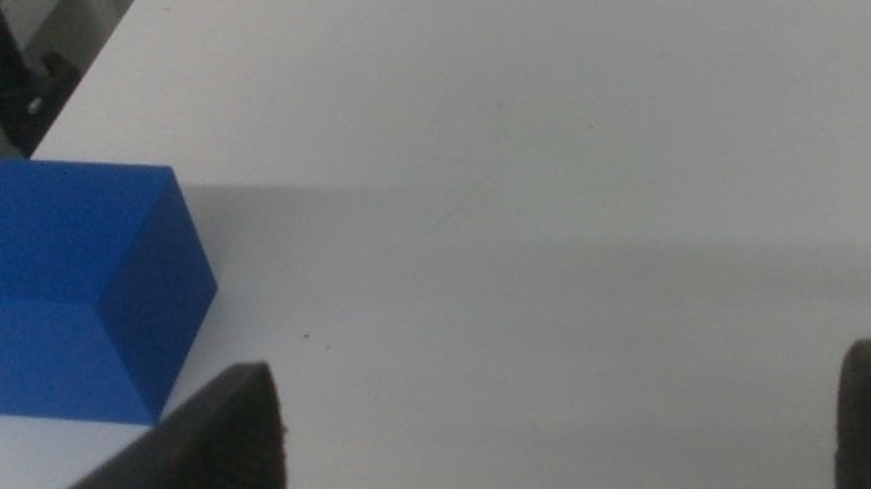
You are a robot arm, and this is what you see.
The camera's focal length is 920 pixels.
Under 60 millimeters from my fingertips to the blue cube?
No

